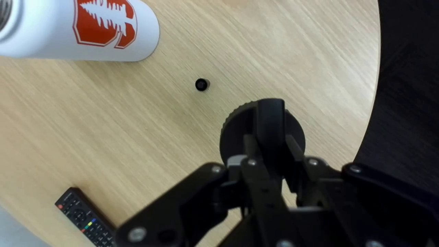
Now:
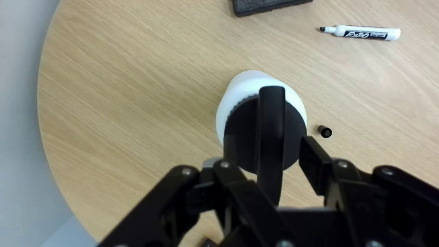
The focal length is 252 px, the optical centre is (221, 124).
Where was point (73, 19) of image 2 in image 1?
out of view
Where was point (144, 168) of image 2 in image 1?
[20, 96]
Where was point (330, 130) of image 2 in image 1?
[206, 82]
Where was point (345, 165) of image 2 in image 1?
on the gripper
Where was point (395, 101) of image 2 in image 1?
[289, 63]
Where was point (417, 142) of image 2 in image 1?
[310, 118]
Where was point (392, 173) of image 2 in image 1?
on the gripper
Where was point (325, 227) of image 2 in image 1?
on the gripper
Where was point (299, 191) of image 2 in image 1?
[175, 152]
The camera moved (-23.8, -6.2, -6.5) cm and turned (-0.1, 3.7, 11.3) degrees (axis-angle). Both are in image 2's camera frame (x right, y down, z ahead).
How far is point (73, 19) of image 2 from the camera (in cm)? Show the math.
Same point in image 1: out of view, so can't triangulate
Depth by eye ≈ 42.8 cm
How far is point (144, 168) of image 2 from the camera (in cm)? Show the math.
Same point in image 1: (20, 96)
Lens distortion: small
With the camera's turn undone = (20, 96) rotated by (0.1, -3.7, -11.3) degrees = (-10, 138)
Shift in x = -10 − 144 = -154 px
Pixels from centre = -10 − 221 = -231 px
Depth = (focal length × move right − pixels from centre × move ahead) ÷ shift = (252 × (-23.8) − (-231) × (-6.5)) ÷ (-154) = (-5997.6 − 1501.5) ÷ (-154) = -7499.1 ÷ (-154) = 48.7 cm
